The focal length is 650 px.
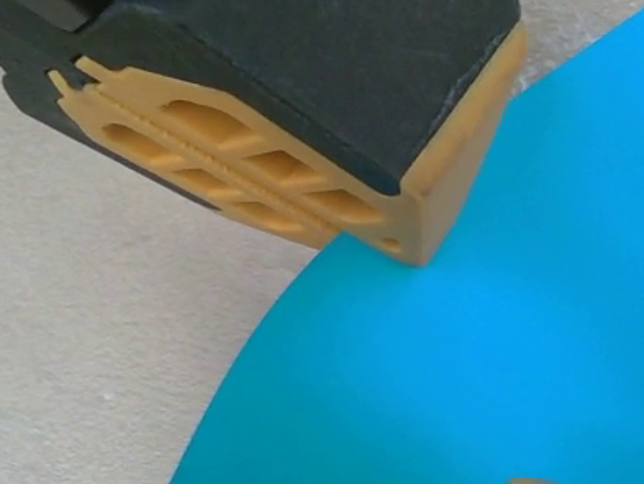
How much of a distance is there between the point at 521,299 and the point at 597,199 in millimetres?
35

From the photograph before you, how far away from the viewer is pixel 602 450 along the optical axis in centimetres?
14.0

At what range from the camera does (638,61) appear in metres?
0.178

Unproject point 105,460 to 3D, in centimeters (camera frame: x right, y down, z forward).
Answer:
(-4.6, 4.7, 13.9)

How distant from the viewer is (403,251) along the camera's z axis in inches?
3.86

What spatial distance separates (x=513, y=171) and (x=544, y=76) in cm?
3.1

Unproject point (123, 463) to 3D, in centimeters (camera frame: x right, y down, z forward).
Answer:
(-4.3, 4.8, 13.9)

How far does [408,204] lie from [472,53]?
0.077ft

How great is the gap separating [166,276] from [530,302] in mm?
87

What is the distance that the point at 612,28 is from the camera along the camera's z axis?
0.623 feet

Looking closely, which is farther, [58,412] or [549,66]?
[549,66]

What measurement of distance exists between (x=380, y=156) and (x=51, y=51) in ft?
0.124

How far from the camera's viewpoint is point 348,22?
2.78 inches

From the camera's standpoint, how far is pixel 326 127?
6.8 cm

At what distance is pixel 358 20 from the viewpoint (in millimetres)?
72

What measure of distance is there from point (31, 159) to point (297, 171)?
0.108 metres

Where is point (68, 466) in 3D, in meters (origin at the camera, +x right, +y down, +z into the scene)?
(-0.054, 0.048, 0.138)

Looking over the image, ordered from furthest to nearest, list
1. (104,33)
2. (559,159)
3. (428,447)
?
(559,159), (428,447), (104,33)

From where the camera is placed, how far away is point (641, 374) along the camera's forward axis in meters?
0.147

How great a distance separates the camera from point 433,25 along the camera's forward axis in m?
0.080

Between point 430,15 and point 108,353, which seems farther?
point 108,353

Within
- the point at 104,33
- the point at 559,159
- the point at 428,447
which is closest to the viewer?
the point at 104,33

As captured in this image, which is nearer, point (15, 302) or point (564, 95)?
point (15, 302)
